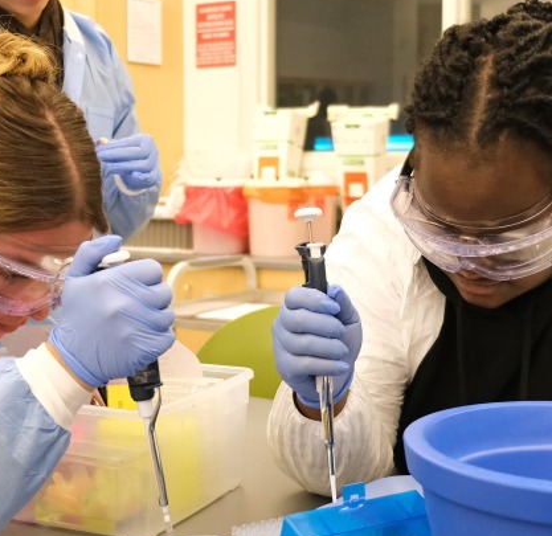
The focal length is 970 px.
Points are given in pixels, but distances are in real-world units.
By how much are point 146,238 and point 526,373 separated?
2.86 metres

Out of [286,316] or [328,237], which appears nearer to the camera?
[286,316]

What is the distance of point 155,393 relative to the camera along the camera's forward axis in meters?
0.97

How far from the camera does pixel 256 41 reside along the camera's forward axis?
4.08 m

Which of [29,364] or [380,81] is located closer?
[29,364]

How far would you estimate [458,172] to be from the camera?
1084 millimetres

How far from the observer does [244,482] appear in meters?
1.33

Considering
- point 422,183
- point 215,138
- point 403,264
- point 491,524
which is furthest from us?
point 215,138

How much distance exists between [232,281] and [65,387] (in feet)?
8.64

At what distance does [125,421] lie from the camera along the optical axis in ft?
3.60

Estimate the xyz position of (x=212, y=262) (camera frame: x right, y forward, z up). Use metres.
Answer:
(-0.22, 3.33, 0.02)

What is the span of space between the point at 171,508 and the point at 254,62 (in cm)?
315

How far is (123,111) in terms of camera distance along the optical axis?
7.90ft

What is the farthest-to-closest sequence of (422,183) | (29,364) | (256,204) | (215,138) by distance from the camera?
(215,138) → (256,204) → (422,183) → (29,364)

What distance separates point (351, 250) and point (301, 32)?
3012mm

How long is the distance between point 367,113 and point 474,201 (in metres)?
2.53

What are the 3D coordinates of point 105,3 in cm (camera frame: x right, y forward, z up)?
(-67, 379, 104)

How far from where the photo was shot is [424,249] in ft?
3.80

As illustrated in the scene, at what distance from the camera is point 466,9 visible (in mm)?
3723

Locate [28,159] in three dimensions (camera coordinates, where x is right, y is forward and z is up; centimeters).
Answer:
(-27, 107, 12)

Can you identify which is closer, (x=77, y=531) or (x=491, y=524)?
(x=491, y=524)

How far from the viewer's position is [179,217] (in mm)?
3723

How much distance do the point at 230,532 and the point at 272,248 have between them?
2.45 meters
